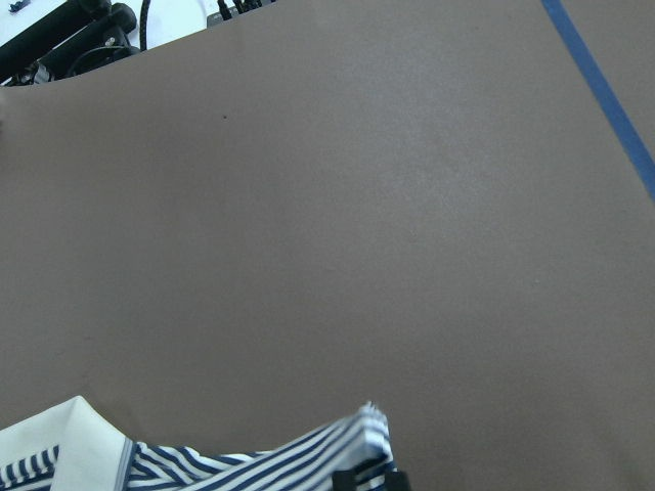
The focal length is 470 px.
Question: What is the depth value of the spot at (236, 303) (centimetres)? Digits only.
Answer: 26.2

Question: between the spot at (324, 18) and the spot at (394, 418) which is further from camera
Answer: spot at (324, 18)

Question: Does the spot at (233, 192) sit beyond the 14 cm mark from the camera?
Answer: yes

Question: Q: distance between the spot at (236, 303) and the spot at (209, 60) (centimetres)? Digits only.
Answer: 17.2

Question: Guess how far the spot at (155, 231) is from the lens. Measure in centimetres. Digits only.
Answer: 28.6

Question: What's the camera's distance to the spot at (209, 60) (centimetres)? Digits only.
Answer: 32.2

